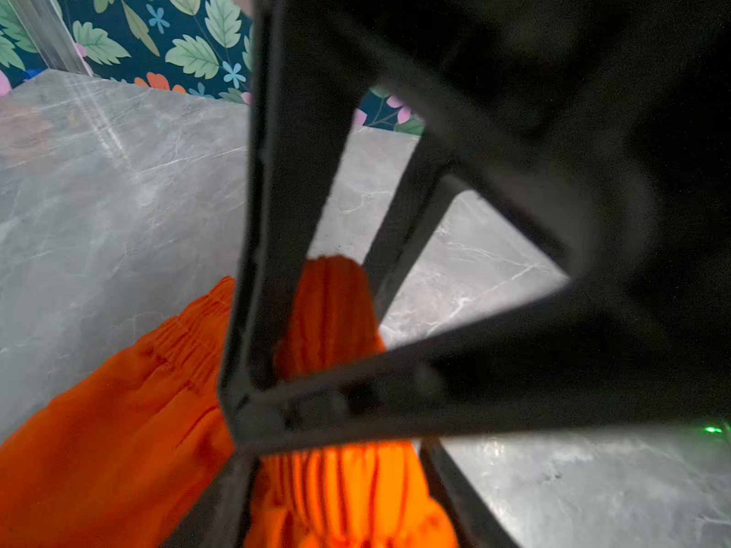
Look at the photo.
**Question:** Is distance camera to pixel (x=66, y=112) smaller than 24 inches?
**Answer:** yes

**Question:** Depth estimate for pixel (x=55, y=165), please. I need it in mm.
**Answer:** 276

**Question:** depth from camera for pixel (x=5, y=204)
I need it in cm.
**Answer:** 24.3

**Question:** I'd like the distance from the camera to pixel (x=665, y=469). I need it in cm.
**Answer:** 19.5

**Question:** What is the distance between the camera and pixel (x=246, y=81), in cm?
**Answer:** 41.7

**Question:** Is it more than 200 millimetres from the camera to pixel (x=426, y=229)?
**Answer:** no

